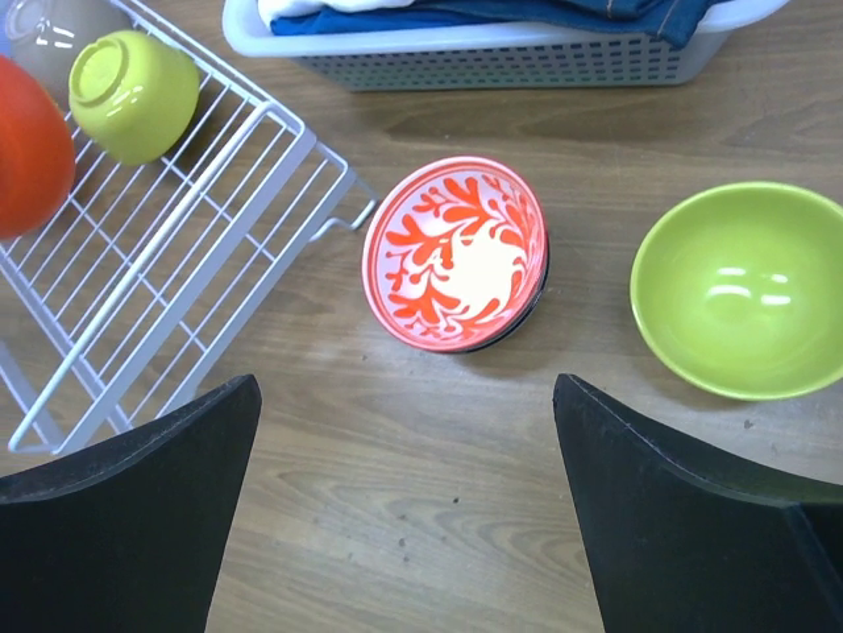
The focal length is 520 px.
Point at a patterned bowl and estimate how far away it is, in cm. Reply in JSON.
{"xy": [455, 251], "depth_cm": 34.1}
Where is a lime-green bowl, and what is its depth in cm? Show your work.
Location: (735, 286)
Edges: (736, 183), (736, 397)
Size in the image = 397 - 183 = 214 px
True size: about 10.9 cm
Distance = focal length * true size / size in the image = 520 * 10.9 / 214 = 26.5 cm
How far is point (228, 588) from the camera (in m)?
0.38
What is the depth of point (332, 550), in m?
0.36
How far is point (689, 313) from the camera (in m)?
0.29
